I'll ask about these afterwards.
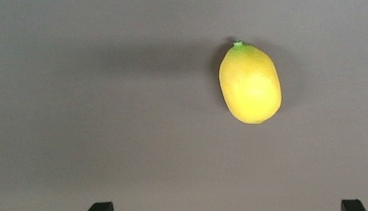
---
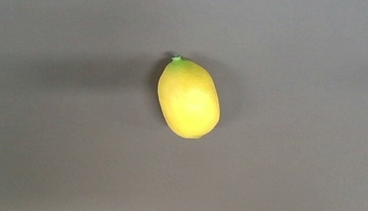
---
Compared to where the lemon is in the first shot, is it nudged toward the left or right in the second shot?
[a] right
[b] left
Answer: [b] left
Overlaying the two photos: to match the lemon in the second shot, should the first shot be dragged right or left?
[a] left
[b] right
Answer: [a] left
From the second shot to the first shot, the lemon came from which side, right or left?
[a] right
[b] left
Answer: [b] left
